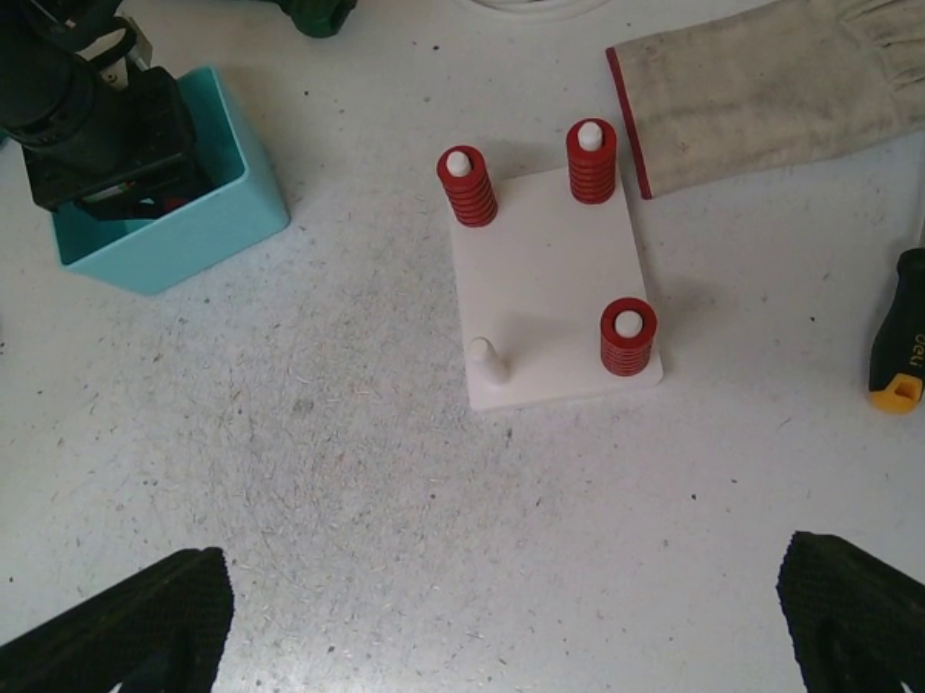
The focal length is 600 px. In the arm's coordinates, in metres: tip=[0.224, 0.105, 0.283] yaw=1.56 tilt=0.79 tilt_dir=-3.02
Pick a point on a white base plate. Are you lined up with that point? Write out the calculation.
White base plate: at (541, 271)
Where the gripper would land, going straight down: (564, 560)
Error right in the image: about -0.007 m
Error up in the image: about 0.181 m
Image right, in the arm's axes = (cos(yaw), sin(yaw)) = (cos(1.56), sin(1.56)) = (0.011, 1.000)
Image up, in the arm's axes = (-sin(yaw), cos(yaw)) = (-1.000, 0.011)
Move = error right * image right + error up * image up = -0.007 * (0.011, 1.000) + 0.181 * (-1.000, 0.011) = (-0.181, -0.005) m
Target = tip + move = (0.224, 0.105) + (-0.181, -0.005) = (0.043, 0.100) m
Length of the move = sqrt((-0.181)^2 + (-0.005)^2) = 0.181 m
Lined up (within 0.02 m)? 0.181 >= 0.02, so no
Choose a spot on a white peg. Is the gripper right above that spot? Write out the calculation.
White peg: at (483, 355)
Where the gripper would land, going straight down: (564, 560)
Error right in the image: about -0.036 m
Error up in the image: about 0.106 m
Image right, in the arm's axes = (cos(yaw), sin(yaw)) = (cos(1.56), sin(1.56)) = (0.011, 1.000)
Image up, in the arm's axes = (-sin(yaw), cos(yaw)) = (-1.000, 0.011)
Move = error right * image right + error up * image up = -0.036 * (0.011, 1.000) + 0.106 * (-1.000, 0.011) = (-0.106, -0.035) m
Target = tip + move = (0.224, 0.105) + (-0.106, -0.035) = (0.118, 0.070) m
Length of the move = sqrt((-0.106)^2 + (-0.035)^2) = 0.112 m
Lined up (within 0.02 m)? 0.112 >= 0.02, so no
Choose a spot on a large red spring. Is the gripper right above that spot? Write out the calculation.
Large red spring: at (463, 171)
Where the gripper would land, going straight down: (564, 560)
Error right in the image: about -0.048 m
Error up in the image: about 0.223 m
Image right, in the arm's axes = (cos(yaw), sin(yaw)) = (cos(1.56), sin(1.56)) = (0.011, 1.000)
Image up, in the arm's axes = (-sin(yaw), cos(yaw)) = (-1.000, 0.011)
Move = error right * image right + error up * image up = -0.048 * (0.011, 1.000) + 0.223 * (-1.000, 0.011) = (-0.224, -0.046) m
Target = tip + move = (0.224, 0.105) + (-0.224, -0.046) = (0.000, 0.059) m
Length of the move = sqrt((-0.224)^2 + (-0.046)^2) = 0.229 m
Lined up (within 0.02 m)? 0.229 >= 0.02, so no
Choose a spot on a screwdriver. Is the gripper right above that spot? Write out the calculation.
Screwdriver: at (902, 352)
Where the gripper would land, going straight down: (564, 560)
Error right in the image: about 0.193 m
Error up in the image: about 0.108 m
Image right, in the arm's axes = (cos(yaw), sin(yaw)) = (cos(1.56), sin(1.56)) = (0.011, 1.000)
Image up, in the arm's axes = (-sin(yaw), cos(yaw)) = (-1.000, 0.011)
Move = error right * image right + error up * image up = 0.193 * (0.011, 1.000) + 0.108 * (-1.000, 0.011) = (-0.106, 0.194) m
Target = tip + move = (0.224, 0.105) + (-0.106, 0.194) = (0.118, 0.299) m
Length of the move = sqrt((-0.106)^2 + 0.194^2) = 0.221 m
Lined up (within 0.02 m)? 0.221 >= 0.02, so no
